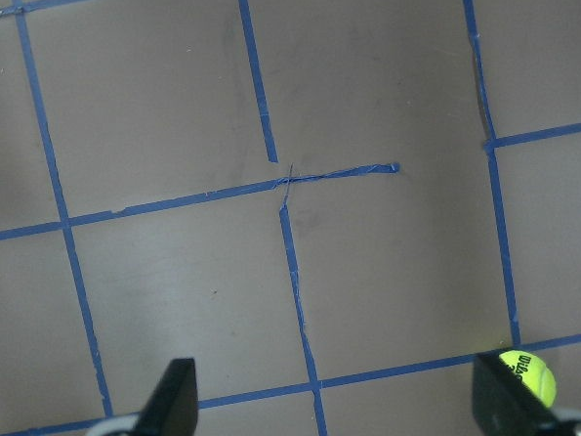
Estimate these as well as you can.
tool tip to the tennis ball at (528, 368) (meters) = 0.410
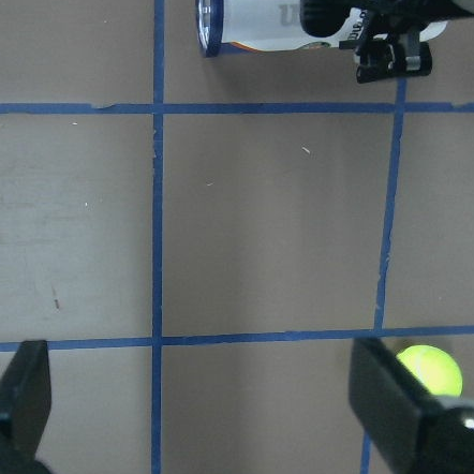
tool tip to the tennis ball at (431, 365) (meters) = 0.438
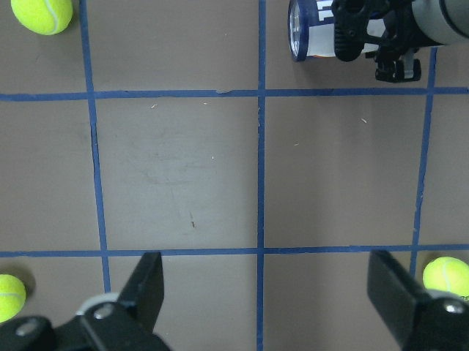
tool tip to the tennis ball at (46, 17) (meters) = 0.418
